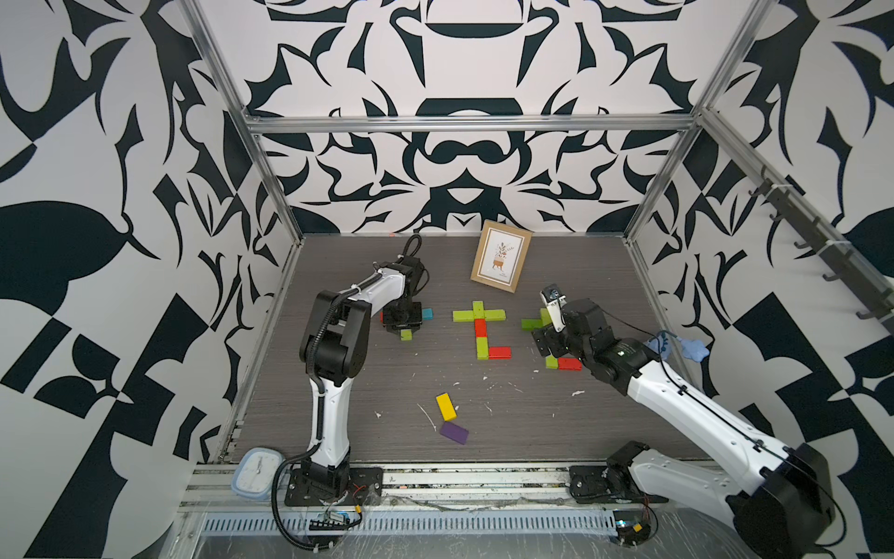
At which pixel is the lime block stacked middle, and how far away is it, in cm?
(479, 310), 102.5 cm
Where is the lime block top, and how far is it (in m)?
(458, 316), 1.011 m
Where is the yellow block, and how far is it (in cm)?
(445, 405), 85.7 cm
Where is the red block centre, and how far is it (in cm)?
(480, 326), 99.7 cm
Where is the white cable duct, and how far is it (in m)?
(211, 525), 0.715 m
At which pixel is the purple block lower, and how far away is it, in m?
(452, 430), 0.836 m
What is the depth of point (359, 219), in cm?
122.3
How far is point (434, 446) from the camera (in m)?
0.814
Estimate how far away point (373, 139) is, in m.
0.996
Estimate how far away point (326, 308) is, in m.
0.570
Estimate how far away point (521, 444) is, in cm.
81.4
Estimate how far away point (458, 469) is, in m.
0.791
